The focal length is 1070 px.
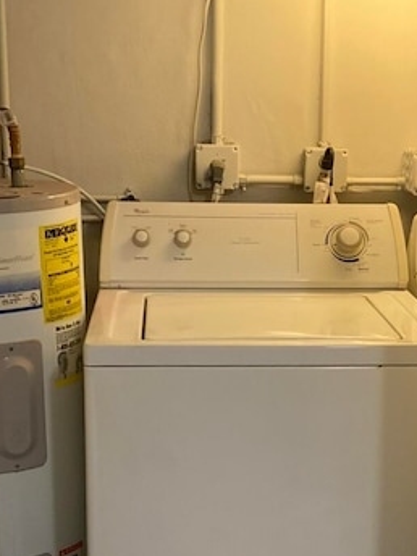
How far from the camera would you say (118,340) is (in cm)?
191

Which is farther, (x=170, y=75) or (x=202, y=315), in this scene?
(x=170, y=75)

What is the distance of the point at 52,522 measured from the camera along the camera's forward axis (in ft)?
6.89

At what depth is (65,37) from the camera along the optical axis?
8.04ft

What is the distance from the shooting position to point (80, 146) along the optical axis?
8.17 feet

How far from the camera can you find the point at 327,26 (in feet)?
8.17

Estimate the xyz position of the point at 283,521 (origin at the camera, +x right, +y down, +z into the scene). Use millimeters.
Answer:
(137, 444, 1923)

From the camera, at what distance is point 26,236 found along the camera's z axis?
199 cm

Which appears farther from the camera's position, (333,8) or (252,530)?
(333,8)

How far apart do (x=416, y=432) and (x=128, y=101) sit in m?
1.05

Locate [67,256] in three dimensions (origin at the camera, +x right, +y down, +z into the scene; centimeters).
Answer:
(-27, -4, 207)

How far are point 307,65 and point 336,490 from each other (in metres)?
1.06

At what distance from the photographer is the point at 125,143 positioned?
2.50 metres

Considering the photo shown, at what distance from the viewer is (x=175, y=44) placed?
2474 mm

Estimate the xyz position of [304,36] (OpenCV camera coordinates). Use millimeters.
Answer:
(223, -553, 2502)

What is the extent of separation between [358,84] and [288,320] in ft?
2.38

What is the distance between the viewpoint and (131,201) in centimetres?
240

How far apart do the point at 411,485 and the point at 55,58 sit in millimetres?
1241

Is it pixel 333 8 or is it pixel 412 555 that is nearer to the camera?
pixel 412 555

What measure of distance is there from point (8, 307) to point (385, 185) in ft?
3.30

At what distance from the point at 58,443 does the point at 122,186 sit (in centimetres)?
69
